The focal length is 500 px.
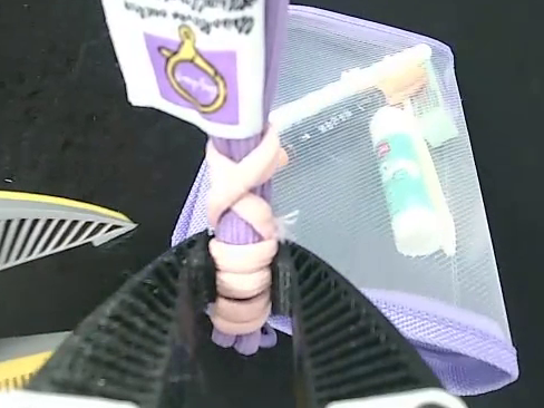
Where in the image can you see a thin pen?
(341, 93)

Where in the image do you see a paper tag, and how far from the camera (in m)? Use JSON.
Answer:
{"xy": [186, 42], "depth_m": 0.088}

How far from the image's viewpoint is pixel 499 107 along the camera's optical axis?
1.083 ft

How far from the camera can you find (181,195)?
1.000ft

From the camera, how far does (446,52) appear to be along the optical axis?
0.318 meters

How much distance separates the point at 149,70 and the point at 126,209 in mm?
215

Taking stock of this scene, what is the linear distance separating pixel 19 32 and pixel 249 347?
0.826 ft

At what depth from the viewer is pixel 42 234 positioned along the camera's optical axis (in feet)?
0.529

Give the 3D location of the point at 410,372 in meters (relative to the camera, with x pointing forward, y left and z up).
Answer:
(0.088, -0.024, -0.029)

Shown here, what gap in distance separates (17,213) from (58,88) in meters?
0.170

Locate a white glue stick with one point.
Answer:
(411,184)

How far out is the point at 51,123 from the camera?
296 millimetres

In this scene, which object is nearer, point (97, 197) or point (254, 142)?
point (254, 142)

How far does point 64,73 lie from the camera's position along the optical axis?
297 mm

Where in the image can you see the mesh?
(368, 172)

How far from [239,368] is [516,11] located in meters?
0.292

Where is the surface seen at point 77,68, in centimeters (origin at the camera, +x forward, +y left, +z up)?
(29.8, 11.6, 8.1)

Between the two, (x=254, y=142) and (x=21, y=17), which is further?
(x=21, y=17)

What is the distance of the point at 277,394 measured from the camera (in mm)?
311

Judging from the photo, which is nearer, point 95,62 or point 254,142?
point 254,142

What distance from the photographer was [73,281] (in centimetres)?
29.8
